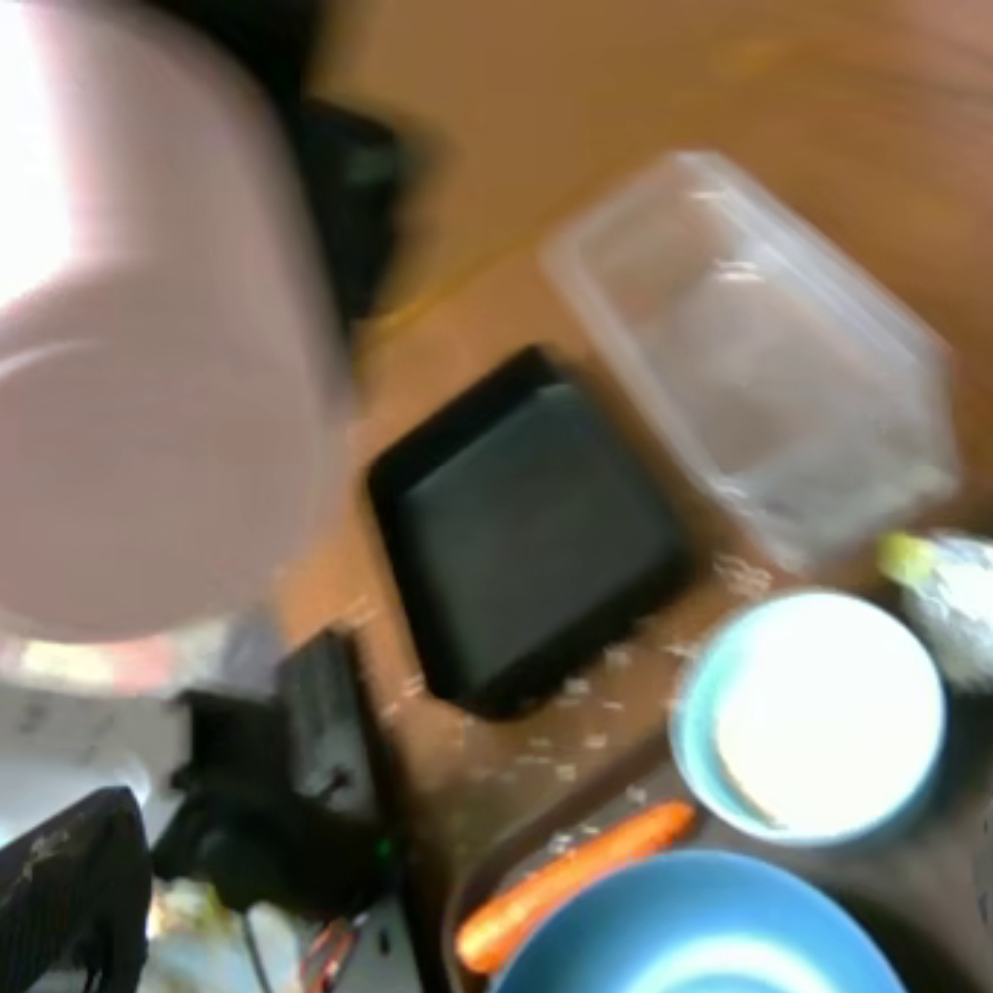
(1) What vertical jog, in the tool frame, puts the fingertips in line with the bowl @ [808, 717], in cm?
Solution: 20.8cm down.
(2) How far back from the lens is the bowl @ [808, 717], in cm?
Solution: 46.0cm.
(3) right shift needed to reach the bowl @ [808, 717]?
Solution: Yes.
